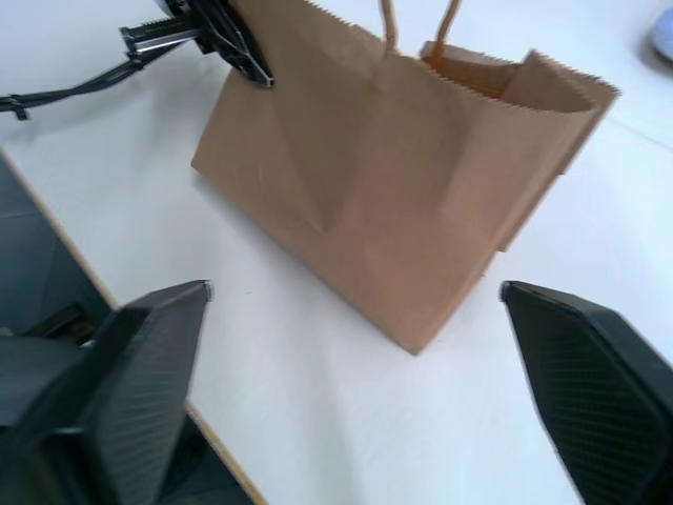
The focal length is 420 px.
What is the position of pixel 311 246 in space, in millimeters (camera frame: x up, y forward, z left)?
(3, 243, 11)

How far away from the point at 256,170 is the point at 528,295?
7.68 inches

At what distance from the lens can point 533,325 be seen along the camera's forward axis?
88mm

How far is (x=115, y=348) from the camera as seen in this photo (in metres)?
0.07

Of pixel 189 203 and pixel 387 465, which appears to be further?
pixel 189 203

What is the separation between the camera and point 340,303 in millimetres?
255

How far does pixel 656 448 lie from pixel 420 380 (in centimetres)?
17.8

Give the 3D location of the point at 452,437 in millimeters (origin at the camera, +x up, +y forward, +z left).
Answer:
(-96, 214, -63)

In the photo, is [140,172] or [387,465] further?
[140,172]

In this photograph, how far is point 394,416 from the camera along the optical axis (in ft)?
0.73

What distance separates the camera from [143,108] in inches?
13.51

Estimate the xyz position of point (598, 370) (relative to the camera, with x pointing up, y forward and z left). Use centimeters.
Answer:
(-1.9, 6.6, -4.3)

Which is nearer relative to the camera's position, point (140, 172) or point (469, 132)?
point (469, 132)

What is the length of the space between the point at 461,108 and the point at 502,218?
0.05 meters

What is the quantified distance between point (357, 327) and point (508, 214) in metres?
0.11

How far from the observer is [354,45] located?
0.19 m

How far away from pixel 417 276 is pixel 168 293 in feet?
0.48

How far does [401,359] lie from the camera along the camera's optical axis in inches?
9.31

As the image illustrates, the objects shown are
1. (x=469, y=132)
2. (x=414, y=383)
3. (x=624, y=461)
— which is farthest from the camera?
(x=414, y=383)

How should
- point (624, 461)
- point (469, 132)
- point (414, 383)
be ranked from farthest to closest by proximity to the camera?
point (414, 383), point (469, 132), point (624, 461)

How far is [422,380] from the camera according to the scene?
0.23 m

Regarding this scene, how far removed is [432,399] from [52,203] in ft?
0.94

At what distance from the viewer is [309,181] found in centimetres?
23.1
